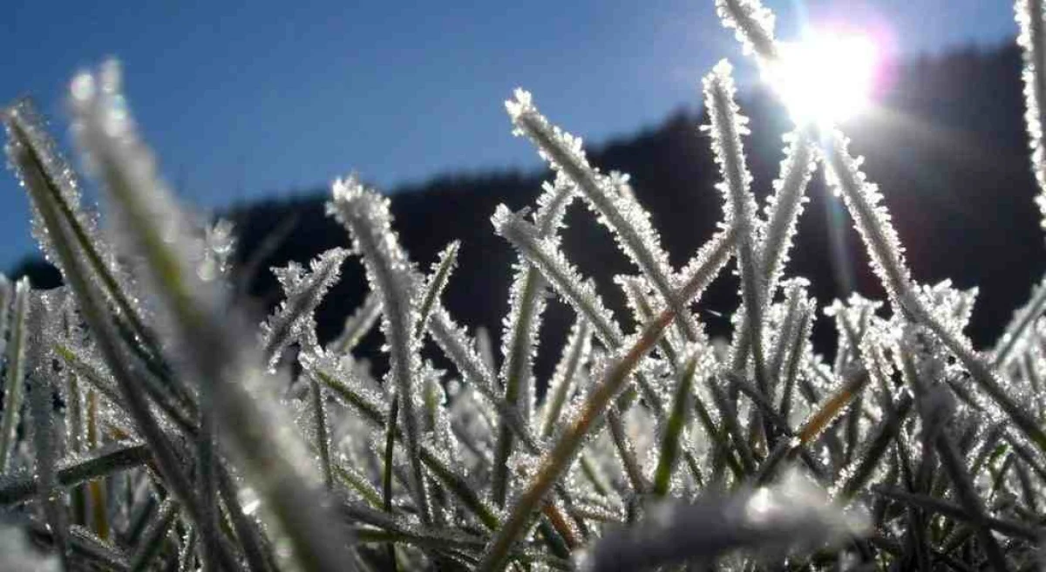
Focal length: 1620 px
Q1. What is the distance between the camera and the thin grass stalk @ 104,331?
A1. approx. 15.4 centimeters

